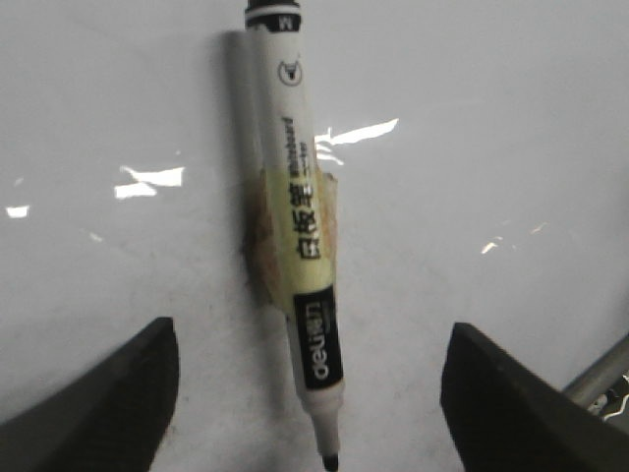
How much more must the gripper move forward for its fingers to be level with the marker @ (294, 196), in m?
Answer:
0.02 m
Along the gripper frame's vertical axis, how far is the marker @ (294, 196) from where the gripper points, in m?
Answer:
0.03 m up
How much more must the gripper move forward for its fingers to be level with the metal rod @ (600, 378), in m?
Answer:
0.12 m
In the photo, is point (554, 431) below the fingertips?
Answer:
yes
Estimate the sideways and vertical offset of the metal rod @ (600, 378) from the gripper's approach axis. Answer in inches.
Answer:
6 in to the right, 4 in down
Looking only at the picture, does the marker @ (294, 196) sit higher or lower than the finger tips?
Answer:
higher
